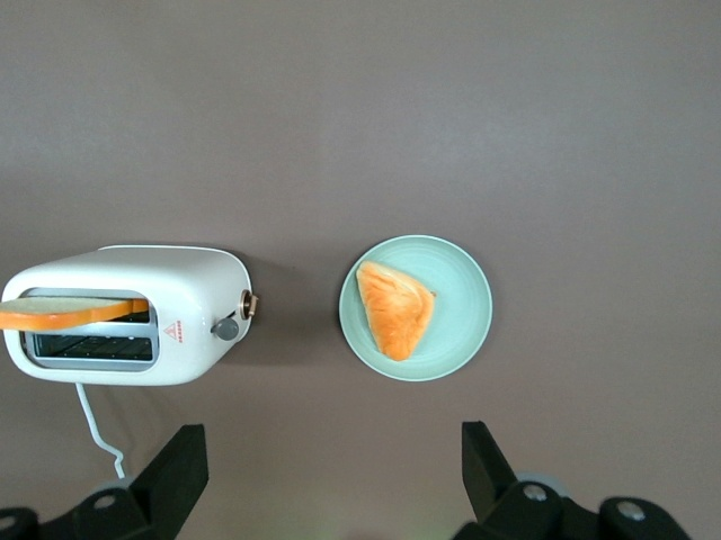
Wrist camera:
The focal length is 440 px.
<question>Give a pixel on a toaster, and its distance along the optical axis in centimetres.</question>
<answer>column 193, row 293, 44.1 cm</answer>
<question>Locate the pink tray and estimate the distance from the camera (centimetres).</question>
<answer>not in the image</answer>
